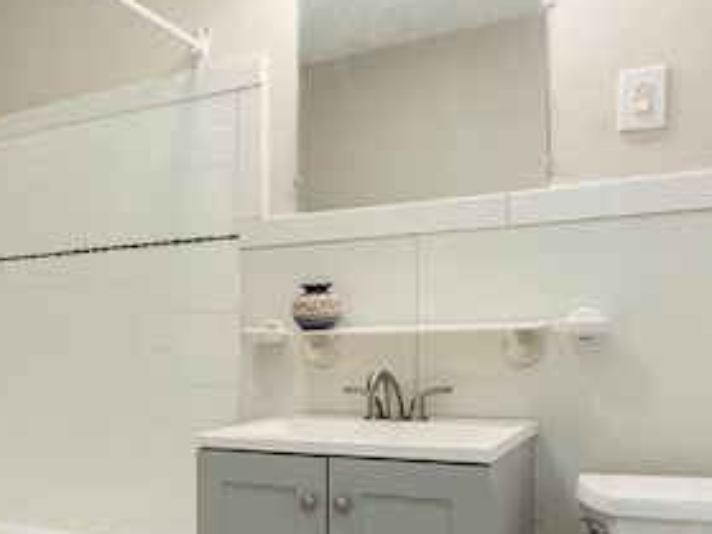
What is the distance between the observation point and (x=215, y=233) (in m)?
2.39

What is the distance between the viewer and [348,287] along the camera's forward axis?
224 centimetres

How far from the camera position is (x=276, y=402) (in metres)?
2.29

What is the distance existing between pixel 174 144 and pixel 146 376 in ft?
2.30

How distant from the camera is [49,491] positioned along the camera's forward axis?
2.56 m

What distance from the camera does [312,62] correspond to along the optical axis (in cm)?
232

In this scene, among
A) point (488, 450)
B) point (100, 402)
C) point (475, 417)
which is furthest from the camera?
point (100, 402)

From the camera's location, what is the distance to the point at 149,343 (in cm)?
245

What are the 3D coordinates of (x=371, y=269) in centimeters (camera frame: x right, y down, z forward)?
(3, 1, 222)

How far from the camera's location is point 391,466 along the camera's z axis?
5.41 ft

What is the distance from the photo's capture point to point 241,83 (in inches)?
93.3

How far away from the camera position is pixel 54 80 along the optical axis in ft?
8.76

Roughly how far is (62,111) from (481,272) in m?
1.43

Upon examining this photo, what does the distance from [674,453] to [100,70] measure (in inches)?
75.0

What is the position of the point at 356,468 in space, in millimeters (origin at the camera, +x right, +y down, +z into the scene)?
(-5, 400, 1670)

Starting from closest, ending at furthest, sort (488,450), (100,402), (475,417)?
(488,450) → (475,417) → (100,402)

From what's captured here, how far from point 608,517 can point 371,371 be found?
69 centimetres

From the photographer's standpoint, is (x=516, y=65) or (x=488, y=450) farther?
(x=516, y=65)

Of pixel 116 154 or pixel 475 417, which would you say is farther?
pixel 116 154

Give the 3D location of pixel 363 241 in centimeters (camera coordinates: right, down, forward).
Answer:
(1, -6, 223)

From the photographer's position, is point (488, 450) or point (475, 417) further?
point (475, 417)

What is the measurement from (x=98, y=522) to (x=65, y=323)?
0.65 m

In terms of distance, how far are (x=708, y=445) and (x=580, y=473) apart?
0.83ft
